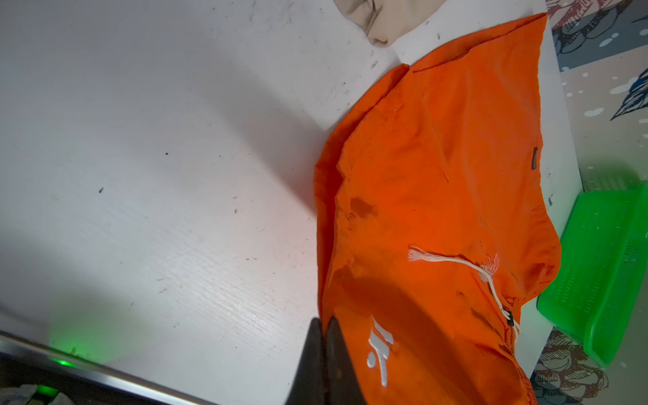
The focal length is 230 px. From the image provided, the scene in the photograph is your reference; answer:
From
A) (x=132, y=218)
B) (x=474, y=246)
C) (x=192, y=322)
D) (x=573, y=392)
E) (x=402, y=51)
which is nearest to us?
(x=132, y=218)

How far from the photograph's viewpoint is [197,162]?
18.1 centimetres

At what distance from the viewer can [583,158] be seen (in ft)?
1.878

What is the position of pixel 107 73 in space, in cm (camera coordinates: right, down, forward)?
(-14.2, -7.7, 15.0)

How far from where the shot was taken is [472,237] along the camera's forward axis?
13.27 inches

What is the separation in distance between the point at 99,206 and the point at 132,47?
0.104 meters

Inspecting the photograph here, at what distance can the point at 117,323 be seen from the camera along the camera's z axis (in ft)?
0.560

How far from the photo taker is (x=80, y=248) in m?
0.155

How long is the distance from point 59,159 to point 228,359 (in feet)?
0.639

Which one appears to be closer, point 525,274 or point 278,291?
point 278,291

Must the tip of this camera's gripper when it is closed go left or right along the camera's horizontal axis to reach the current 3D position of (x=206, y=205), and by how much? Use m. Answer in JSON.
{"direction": "left", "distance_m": 0.095}

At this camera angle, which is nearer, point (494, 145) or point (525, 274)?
point (494, 145)

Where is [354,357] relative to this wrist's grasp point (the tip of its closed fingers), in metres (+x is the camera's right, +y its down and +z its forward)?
(0.032, 0.098, 0.133)

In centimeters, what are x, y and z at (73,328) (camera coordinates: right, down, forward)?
(-17.5, 8.6, 15.9)

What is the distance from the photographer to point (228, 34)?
0.179 m

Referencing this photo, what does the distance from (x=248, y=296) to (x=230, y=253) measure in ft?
0.144

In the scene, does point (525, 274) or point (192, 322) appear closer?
point (192, 322)

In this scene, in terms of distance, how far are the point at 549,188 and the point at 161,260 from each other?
2.268 feet

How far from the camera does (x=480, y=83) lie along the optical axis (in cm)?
32.0

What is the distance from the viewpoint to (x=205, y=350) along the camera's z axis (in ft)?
0.665

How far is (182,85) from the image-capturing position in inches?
6.67

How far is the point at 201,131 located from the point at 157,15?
0.248 ft

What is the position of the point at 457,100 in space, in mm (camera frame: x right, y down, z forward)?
(176, -119, 297)

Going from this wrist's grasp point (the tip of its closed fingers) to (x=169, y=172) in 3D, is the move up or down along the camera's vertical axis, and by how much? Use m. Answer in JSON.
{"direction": "up", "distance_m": 0.069}

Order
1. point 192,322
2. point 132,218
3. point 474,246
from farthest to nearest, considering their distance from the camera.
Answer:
point 474,246, point 192,322, point 132,218

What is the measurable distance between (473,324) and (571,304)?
335 mm

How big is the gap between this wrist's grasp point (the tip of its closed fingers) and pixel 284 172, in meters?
0.145
